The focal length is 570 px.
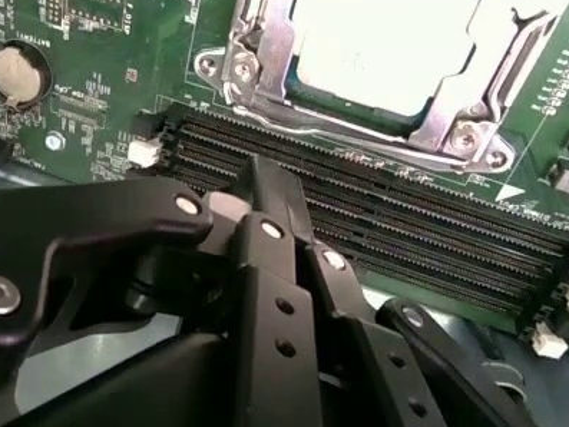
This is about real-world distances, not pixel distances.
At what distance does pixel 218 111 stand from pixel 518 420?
0.129 metres

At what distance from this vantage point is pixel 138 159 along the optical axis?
18.5 centimetres

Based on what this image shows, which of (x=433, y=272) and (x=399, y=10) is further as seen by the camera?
(x=433, y=272)

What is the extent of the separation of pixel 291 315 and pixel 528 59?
0.365 feet

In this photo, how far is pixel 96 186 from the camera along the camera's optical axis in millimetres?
103

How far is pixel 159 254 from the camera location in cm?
10.6

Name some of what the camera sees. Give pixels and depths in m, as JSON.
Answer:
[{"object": "open motherboard socket", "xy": [261, 48], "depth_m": 0.170}, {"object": "cpu", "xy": [387, 20], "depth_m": 0.160}]

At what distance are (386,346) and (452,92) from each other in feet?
0.308

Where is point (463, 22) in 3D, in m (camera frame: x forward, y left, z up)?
(0.158, -0.047, 0.051)

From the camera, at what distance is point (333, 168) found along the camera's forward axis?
0.193 m

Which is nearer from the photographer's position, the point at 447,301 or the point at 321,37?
the point at 321,37

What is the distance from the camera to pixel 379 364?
9.3cm

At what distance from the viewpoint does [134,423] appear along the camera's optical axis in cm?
6.8

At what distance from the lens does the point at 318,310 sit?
0.112 m

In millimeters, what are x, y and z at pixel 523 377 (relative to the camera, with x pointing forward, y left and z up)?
(204, -82, -57)

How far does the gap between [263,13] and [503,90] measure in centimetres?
7.2

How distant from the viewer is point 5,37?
0.191 metres
